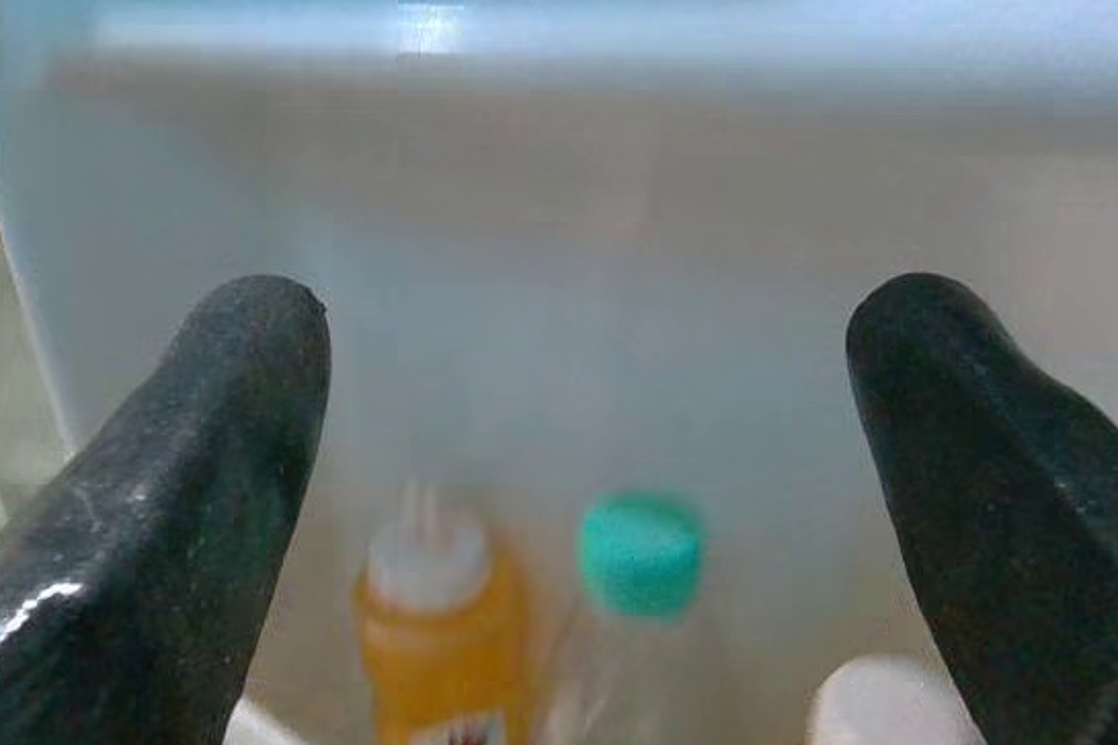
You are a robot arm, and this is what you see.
Q1. What does the teal cap at pixel 639,559 measure across, in millimetres? Use a full sentence.
A1. Edge to edge, the teal cap at pixel 639,559 spans 26 mm.

Q2. So how far away from us is the teal cap at pixel 639,559 in this picture, in millimetres? Use a full sentence.
A2. Looking through the camera, the teal cap at pixel 639,559 is about 171 mm away.

Q3. Range to the orange bottle at pixel 437,651, in millimetres? Use a full sentence.
A3. The camera is separated from the orange bottle at pixel 437,651 by 236 mm.

